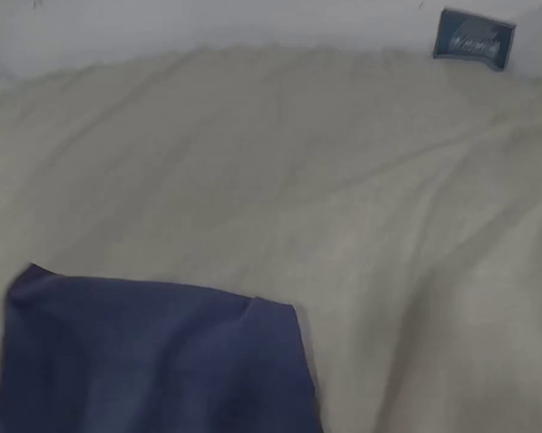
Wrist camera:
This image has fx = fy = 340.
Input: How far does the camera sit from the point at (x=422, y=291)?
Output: About 16.2cm
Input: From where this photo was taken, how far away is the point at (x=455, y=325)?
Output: About 14.4cm
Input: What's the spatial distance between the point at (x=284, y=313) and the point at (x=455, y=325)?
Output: About 8.6cm
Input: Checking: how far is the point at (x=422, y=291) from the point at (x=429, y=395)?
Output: About 5.7cm
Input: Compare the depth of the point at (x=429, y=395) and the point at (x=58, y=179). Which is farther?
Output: The point at (x=58, y=179)
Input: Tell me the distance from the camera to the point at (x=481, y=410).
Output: About 11.2cm
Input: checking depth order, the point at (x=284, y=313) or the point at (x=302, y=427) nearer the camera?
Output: The point at (x=302, y=427)
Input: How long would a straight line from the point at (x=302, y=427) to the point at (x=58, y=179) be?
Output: About 31.7cm
